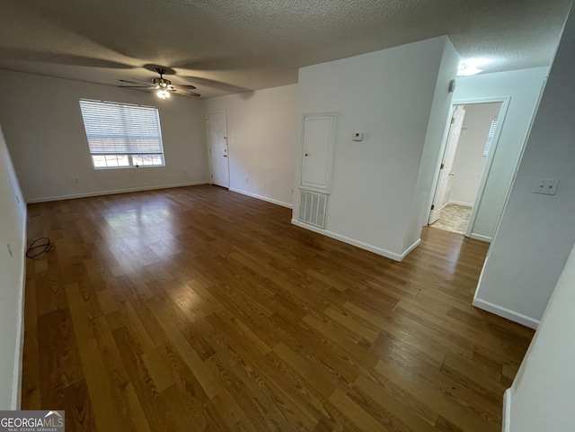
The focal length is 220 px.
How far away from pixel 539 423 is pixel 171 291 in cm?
245

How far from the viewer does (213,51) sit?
2826 millimetres

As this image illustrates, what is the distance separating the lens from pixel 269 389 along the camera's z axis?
51.9 inches

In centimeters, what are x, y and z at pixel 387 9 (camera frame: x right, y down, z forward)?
(82, -169, 180)

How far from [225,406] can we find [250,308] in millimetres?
763

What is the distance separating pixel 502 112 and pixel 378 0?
2.84 metres

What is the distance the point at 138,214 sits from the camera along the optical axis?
4.12 metres

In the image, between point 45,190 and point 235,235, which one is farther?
point 45,190

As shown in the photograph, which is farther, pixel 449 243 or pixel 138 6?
pixel 449 243

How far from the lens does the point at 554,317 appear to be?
1028 millimetres

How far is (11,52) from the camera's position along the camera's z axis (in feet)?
9.91

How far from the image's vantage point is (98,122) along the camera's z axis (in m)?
5.02

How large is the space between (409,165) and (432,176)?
2.68 ft

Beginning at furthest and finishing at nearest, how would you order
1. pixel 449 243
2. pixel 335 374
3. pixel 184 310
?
1. pixel 449 243
2. pixel 184 310
3. pixel 335 374

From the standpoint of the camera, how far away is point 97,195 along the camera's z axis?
17.2 feet

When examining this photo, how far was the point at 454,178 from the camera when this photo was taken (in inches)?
226

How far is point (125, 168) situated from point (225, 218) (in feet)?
11.4

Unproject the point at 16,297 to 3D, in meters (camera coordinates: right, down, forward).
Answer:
(-2.10, 0.63, 1.71)

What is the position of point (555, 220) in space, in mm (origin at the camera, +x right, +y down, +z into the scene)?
(2036, 31, 1674)

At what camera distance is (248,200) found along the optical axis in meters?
5.48

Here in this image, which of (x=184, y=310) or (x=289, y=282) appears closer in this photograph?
(x=184, y=310)

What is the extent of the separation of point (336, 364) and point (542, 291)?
1807mm

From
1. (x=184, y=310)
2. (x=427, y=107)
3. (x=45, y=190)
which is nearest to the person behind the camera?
(x=184, y=310)
